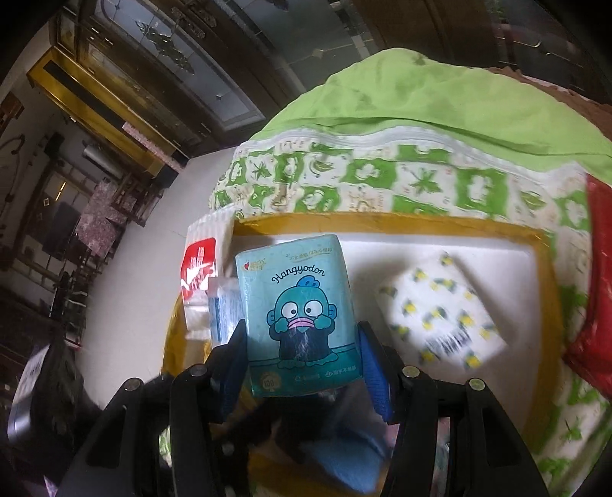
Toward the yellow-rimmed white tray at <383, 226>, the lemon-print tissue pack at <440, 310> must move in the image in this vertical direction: up.
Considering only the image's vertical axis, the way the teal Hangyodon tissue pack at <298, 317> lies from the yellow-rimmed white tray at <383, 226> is down.
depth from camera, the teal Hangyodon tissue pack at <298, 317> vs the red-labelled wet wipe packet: closer
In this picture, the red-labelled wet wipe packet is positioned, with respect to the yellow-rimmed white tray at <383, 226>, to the left.
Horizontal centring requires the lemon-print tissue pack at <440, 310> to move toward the left.
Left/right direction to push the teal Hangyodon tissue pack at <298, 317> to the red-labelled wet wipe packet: left.
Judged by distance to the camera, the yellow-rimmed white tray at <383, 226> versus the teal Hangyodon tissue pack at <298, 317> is farther.
